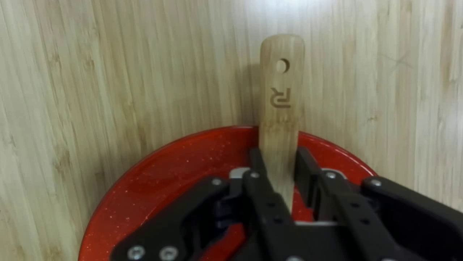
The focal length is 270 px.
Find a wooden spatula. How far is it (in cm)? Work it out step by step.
Position in the image: (282, 47)
Edges: (260, 121), (298, 123)
Size in the image = sqrt((298 - 260)^2 + (123 - 121)^2) = 38 px
Actual size ≈ 2.2 cm
Depth = focal length * actual size / size in the image = 270 * 2.2 / 38 = 15.6 cm
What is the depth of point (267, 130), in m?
0.157
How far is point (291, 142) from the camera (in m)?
0.158
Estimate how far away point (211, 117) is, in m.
0.203
